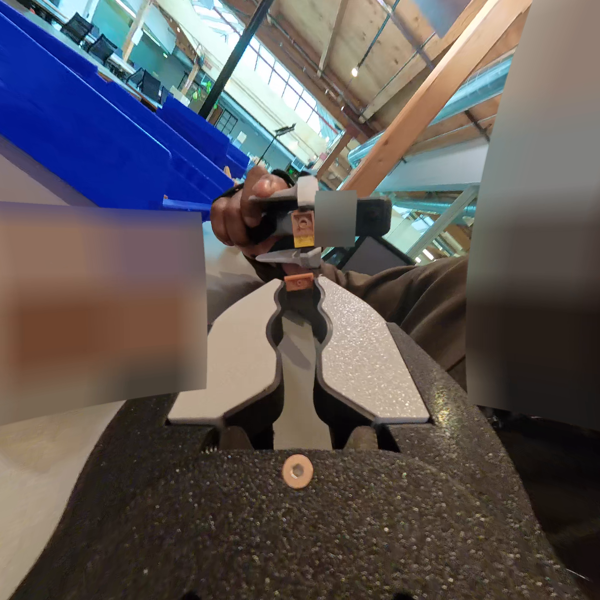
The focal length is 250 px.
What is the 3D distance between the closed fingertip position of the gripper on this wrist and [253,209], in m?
0.12

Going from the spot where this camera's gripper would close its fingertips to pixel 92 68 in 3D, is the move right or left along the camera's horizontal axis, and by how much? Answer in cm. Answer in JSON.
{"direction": "left", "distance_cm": 33.3}

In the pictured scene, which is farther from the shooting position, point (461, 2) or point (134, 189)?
point (461, 2)

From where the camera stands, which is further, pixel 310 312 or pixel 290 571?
pixel 310 312

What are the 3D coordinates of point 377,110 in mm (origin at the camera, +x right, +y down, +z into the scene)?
(1441, -3539, 4709)

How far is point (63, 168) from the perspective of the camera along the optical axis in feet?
0.90

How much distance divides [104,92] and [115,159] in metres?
0.28

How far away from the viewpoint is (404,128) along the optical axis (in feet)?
5.48

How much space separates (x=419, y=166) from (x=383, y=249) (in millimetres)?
4604

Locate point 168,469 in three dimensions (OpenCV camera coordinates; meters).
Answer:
(-0.028, 0.036, 0.053)

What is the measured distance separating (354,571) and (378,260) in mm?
1076

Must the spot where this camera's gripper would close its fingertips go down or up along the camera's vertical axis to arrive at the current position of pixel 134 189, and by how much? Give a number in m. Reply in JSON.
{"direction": "up", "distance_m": 0.110}

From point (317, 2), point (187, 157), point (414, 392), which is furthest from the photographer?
point (317, 2)

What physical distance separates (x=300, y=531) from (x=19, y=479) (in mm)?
126

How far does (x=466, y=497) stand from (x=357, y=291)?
418 millimetres

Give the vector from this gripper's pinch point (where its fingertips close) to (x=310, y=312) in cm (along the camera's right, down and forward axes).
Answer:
(2.0, 3.2, 31.9)

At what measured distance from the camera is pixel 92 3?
4.43 meters

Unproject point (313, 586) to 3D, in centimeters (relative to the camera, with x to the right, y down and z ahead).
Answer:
(0.2, 4.2, 3.7)

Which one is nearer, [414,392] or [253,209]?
[414,392]

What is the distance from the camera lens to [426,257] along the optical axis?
15.827ft

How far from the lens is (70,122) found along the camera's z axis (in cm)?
25.5

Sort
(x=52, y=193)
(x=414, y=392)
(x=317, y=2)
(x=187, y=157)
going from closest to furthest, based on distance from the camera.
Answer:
(x=414, y=392), (x=52, y=193), (x=187, y=157), (x=317, y=2)

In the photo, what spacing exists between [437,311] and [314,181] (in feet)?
0.85

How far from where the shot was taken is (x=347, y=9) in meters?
3.55

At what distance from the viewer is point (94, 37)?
3934mm

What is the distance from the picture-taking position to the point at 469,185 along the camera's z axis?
9.821ft

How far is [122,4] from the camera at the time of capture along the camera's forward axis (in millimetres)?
4568
